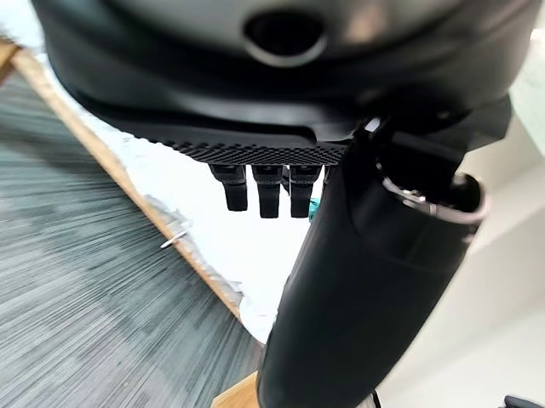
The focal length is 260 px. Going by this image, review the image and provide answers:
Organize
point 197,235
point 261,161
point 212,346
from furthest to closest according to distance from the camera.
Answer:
point 212,346 > point 197,235 > point 261,161

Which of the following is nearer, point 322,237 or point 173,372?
point 322,237

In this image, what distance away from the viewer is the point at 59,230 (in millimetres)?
800

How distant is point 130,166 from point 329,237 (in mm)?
805

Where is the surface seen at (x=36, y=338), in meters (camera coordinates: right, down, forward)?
(-0.579, 0.291, 0.593)

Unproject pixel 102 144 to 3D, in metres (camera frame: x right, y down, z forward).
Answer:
(-0.538, -0.204, 0.762)

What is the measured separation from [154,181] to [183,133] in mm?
727

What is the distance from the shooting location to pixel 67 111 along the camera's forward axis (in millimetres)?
785

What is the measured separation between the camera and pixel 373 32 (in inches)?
1.64

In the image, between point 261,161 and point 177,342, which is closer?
point 261,161

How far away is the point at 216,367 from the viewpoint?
1.00 m

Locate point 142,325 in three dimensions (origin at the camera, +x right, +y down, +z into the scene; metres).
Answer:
(-0.463, 0.365, 0.842)

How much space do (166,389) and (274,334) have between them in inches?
36.51

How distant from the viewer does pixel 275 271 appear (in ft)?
2.45

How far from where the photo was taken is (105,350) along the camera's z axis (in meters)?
0.71

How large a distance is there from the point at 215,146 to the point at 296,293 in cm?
4.7

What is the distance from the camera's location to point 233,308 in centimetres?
81.1

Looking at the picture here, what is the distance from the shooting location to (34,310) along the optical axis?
24.57 inches

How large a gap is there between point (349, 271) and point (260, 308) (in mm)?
749

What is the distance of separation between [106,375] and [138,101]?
879 millimetres

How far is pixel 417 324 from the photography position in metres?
0.07

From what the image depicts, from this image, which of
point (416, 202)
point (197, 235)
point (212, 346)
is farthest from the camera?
point (212, 346)
